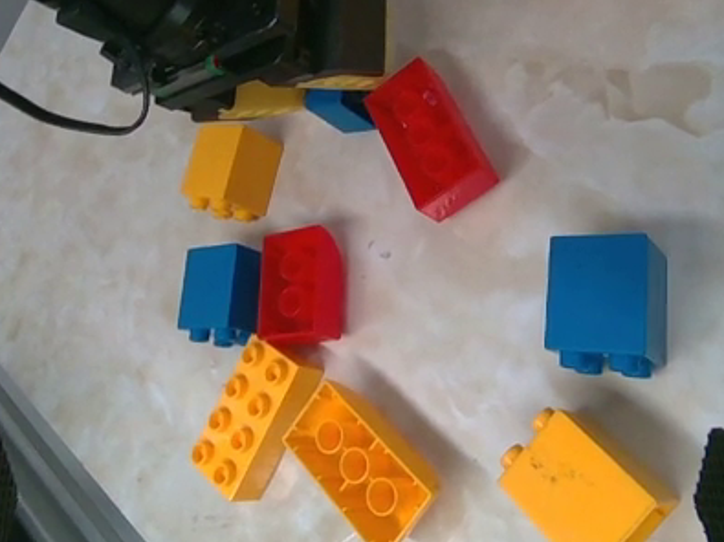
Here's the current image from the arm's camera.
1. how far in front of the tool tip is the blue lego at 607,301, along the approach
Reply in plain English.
4.8 inches.
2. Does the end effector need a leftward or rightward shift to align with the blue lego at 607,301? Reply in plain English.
Looks like right.
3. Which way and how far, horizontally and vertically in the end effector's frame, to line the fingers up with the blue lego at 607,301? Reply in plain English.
Go 3.1 inches right and 2.2 inches down.
